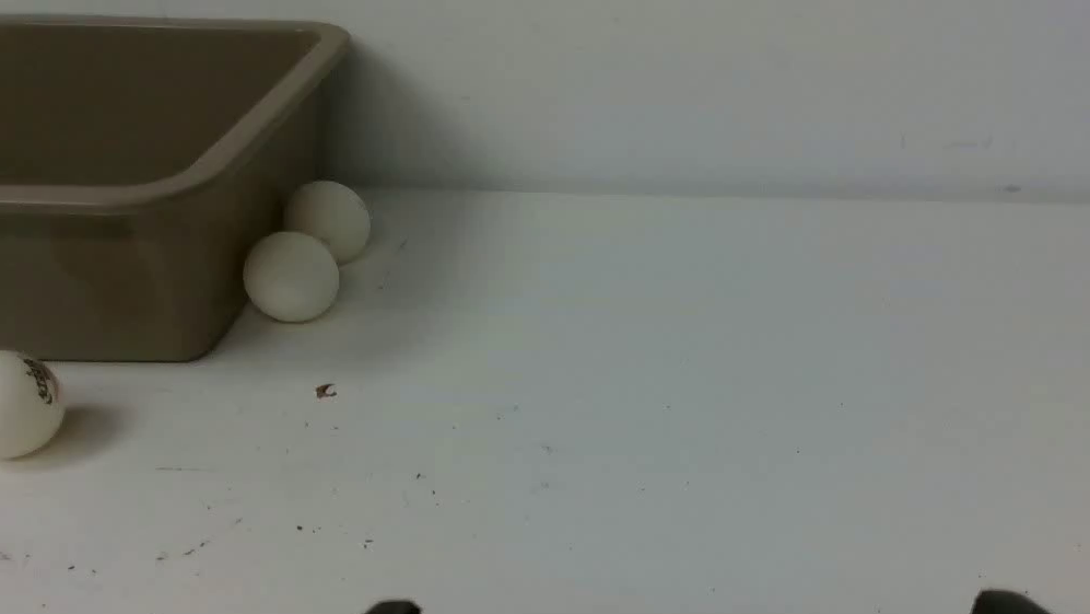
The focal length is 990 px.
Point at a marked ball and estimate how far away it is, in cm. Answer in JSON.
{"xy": [0, 403], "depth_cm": 36.8}
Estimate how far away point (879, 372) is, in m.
0.445
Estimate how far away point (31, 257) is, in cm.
38.9
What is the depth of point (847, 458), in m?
0.394
